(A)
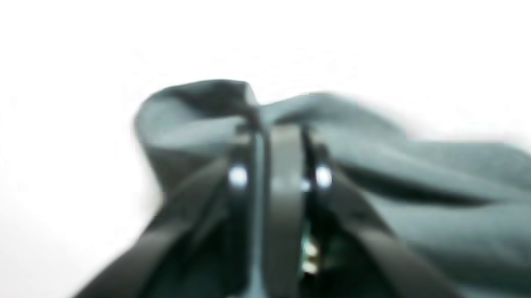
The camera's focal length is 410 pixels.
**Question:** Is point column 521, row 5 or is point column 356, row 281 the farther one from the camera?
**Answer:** Point column 521, row 5.

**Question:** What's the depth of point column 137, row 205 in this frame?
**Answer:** 198 mm.

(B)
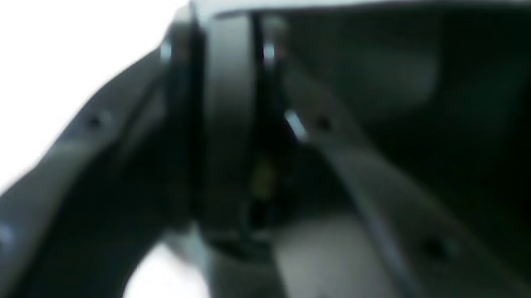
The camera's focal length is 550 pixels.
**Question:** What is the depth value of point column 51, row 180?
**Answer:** 72 mm.

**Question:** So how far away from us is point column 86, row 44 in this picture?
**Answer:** 444 mm.

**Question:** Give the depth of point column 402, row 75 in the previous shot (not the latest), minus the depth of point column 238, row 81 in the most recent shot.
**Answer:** 113 mm.

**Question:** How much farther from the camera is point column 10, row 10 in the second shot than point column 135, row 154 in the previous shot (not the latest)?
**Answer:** 307 mm.

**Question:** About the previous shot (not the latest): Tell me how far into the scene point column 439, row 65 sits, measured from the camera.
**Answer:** 213 mm.

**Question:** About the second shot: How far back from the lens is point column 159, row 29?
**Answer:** 421 mm.

